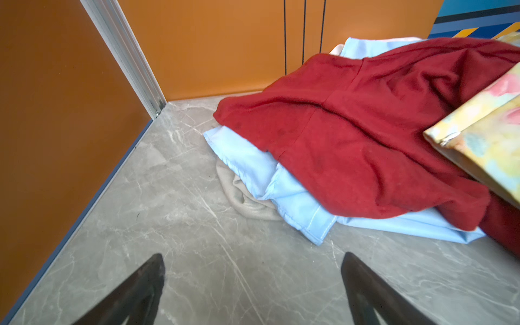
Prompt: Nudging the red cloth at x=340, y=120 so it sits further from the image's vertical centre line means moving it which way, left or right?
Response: right

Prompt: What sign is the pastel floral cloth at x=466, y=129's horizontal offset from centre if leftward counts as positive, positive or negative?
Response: negative

